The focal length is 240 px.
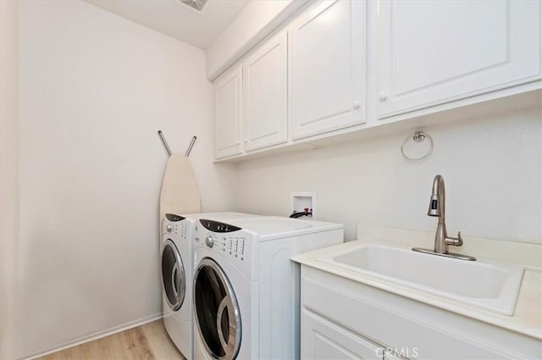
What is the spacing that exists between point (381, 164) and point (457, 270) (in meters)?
0.65

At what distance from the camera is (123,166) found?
202 centimetres

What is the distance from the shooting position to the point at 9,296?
1.53 meters

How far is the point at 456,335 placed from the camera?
656mm

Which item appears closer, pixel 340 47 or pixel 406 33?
pixel 406 33

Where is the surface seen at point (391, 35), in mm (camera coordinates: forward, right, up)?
(1092, 545, 654)

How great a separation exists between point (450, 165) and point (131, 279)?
7.89 ft

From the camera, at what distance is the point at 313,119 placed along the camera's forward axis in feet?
4.72

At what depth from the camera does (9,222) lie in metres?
1.44

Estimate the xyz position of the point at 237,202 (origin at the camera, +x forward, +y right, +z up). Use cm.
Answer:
(268, -37, -25)

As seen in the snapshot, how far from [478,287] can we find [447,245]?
0.62 feet

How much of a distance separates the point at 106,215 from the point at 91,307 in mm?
699

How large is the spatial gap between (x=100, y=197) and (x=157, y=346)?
3.96 ft

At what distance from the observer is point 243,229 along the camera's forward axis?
44.8 inches

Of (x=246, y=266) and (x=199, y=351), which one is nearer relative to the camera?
(x=246, y=266)

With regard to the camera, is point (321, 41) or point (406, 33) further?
point (321, 41)

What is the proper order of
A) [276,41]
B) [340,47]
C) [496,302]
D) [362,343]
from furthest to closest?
[276,41]
[340,47]
[362,343]
[496,302]

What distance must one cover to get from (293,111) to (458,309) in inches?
49.9

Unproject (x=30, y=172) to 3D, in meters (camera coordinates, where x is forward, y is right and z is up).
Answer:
(1.65, -1.64, 0.05)

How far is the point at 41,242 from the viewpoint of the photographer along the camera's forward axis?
1.68 m

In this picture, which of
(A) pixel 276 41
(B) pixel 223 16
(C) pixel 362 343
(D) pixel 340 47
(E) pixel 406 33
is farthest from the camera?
(B) pixel 223 16

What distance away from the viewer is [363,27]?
1.18m

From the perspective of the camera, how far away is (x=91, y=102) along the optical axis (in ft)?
6.18
